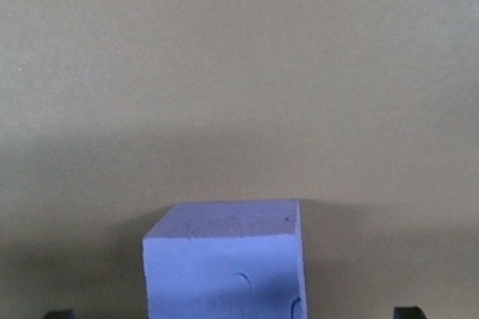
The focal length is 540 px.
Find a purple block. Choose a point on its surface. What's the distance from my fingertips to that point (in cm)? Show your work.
Where the fingertips would meet: pixel (236, 315), depth ≈ 16.4 cm
Purple block: pixel (223, 262), depth ≈ 20.1 cm
Ahead = object depth − fingertip depth = 20.1 − 16.4 = 3.7 cm
Right of the fingertips ≈ -0.7 cm
Down from the fingertips ≈ -0.6 cm
Total distance = √(ahead² + right² + down²) = √(3.7² + (-0.7)² + (-0.6)²) = 3.8 cm
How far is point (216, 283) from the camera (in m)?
0.201
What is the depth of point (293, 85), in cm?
25.3
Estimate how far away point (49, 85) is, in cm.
26.2
